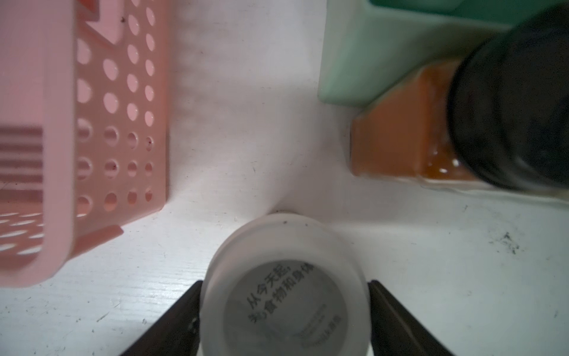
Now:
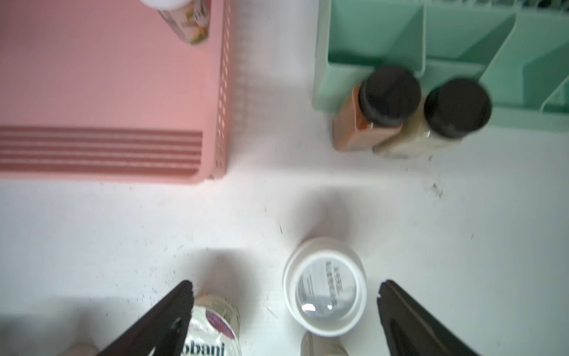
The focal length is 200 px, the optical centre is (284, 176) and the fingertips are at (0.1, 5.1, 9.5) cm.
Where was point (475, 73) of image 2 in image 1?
out of view
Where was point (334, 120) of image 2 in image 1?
[356, 122]
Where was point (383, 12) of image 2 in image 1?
out of view
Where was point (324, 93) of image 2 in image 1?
[346, 70]
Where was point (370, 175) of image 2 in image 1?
[406, 215]
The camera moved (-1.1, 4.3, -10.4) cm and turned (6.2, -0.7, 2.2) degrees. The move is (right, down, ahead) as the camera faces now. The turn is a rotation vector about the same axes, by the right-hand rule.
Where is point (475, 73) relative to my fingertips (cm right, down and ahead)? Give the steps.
In image 1: out of view, so can't triangulate
Estimated depth ≈ 20.5 cm
Right of the camera ≈ 19.7 cm
Down from the camera ≈ -9.9 cm
From the fingertips = (right, down, depth) - fingertips = (19.7, -9.9, 20.5) - (0.1, 5.1, 9.5) = (19.6, -15.0, 11.0) cm
Between the fingers? no
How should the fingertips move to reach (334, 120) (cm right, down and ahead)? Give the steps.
In image 1: (356, 122)
Lens distortion: small, but non-square pixels can throw off triangulation
Estimated depth ≈ 24.3 cm
Right of the camera ≈ 6.0 cm
Down from the camera ≈ -6.3 cm
From the fingertips = (right, down, depth) - fingertips = (6.0, -6.3, 24.3) - (0.1, 5.1, 9.5) = (5.9, -11.4, 14.8) cm
Between the fingers? no
